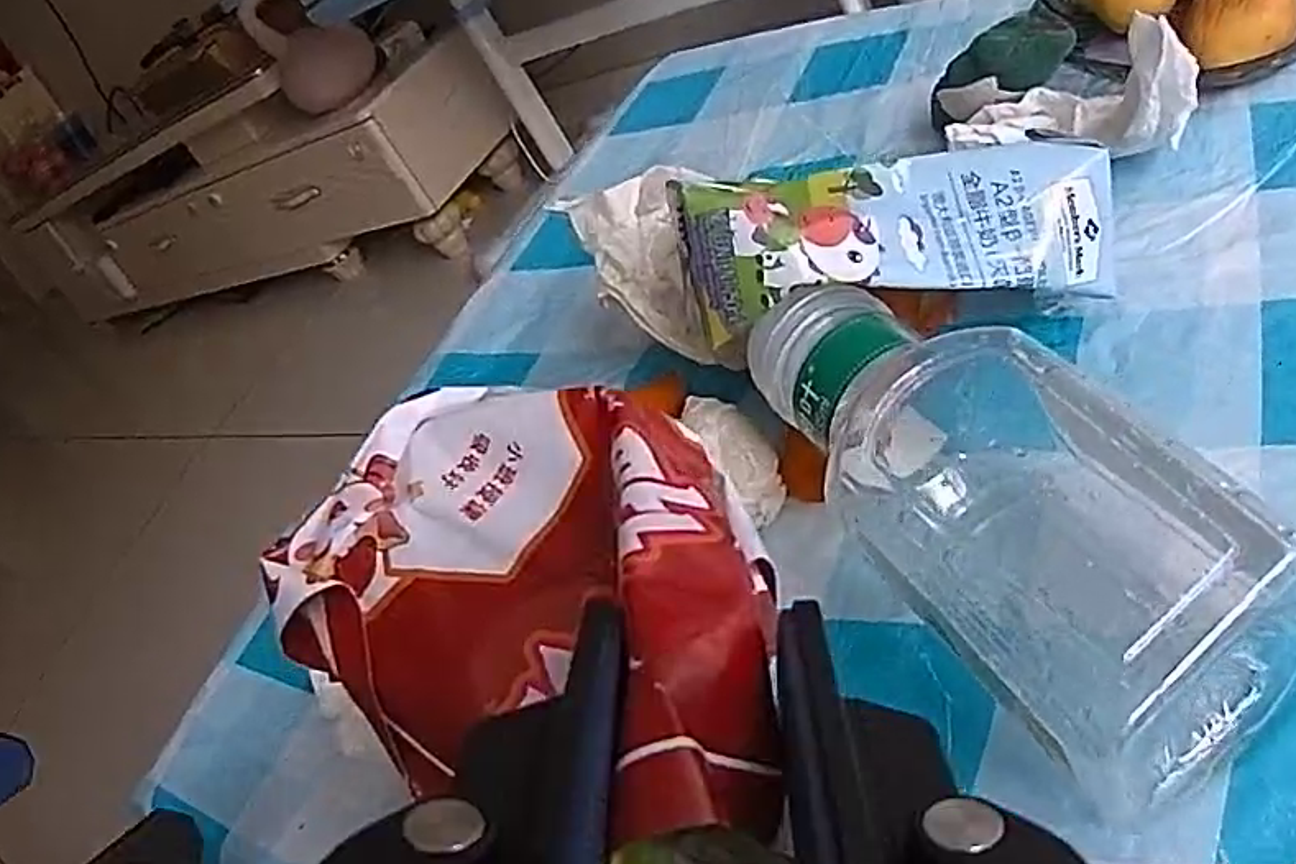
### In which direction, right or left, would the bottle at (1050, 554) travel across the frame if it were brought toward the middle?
Left

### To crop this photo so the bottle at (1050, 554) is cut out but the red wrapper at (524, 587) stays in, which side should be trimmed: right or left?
Right

